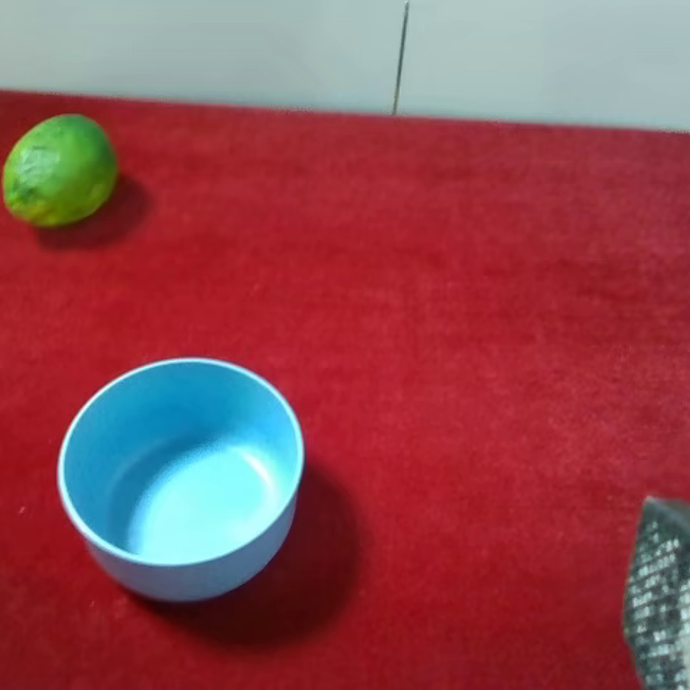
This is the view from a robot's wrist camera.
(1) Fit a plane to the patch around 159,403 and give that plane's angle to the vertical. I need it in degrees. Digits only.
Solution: 12
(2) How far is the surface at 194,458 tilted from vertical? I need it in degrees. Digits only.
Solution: 85
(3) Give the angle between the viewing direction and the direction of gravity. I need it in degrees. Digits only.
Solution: 41
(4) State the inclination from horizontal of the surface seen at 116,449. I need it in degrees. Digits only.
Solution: 75
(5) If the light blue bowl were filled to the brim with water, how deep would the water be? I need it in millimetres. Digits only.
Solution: 52
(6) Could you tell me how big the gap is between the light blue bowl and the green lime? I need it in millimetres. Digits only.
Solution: 178
